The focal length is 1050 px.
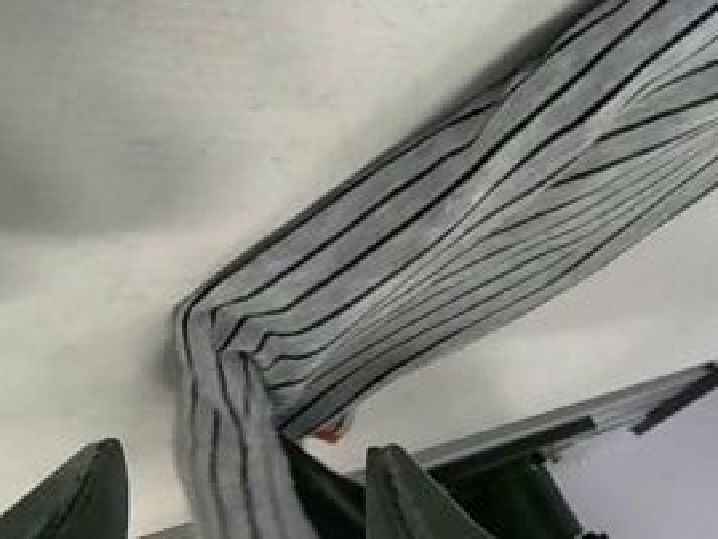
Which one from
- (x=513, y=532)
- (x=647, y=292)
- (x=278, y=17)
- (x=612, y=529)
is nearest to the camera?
(x=278, y=17)

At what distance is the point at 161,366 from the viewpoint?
0.757 feet

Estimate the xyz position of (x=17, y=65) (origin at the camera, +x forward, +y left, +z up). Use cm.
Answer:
(12.3, 4.0, 2.4)

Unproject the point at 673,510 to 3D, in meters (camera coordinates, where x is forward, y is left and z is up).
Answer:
(0.927, -0.275, -0.212)

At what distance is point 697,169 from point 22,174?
15.3 centimetres

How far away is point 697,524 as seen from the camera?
0.916m

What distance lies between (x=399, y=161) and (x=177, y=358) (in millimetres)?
72

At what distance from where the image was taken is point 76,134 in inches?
5.54

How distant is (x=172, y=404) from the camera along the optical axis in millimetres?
256

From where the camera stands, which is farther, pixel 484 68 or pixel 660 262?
pixel 660 262

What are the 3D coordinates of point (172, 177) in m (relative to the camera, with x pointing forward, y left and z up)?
(0.164, 0.029, 0.014)

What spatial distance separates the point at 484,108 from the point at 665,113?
0.124 feet

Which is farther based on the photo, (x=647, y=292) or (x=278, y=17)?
(x=647, y=292)

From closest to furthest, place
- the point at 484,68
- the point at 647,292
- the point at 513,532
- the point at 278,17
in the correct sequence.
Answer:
the point at 278,17 < the point at 484,68 < the point at 647,292 < the point at 513,532

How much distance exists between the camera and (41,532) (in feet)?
0.338

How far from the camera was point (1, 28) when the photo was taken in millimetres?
117

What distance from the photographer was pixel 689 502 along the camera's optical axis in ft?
3.018

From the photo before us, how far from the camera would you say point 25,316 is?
177 mm

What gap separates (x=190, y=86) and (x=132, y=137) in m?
0.011

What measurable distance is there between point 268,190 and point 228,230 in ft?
0.038

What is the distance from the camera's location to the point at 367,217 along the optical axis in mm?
197

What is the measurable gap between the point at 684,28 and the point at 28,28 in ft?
0.371
